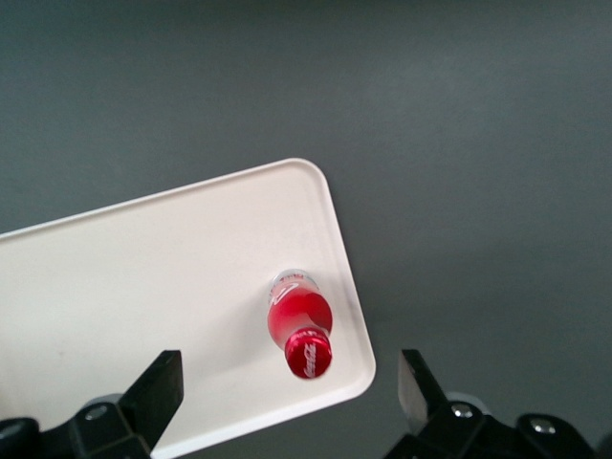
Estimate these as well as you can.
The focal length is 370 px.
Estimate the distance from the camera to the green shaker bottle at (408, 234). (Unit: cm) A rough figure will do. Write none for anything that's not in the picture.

none

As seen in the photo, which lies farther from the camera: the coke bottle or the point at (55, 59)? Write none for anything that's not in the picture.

the point at (55, 59)

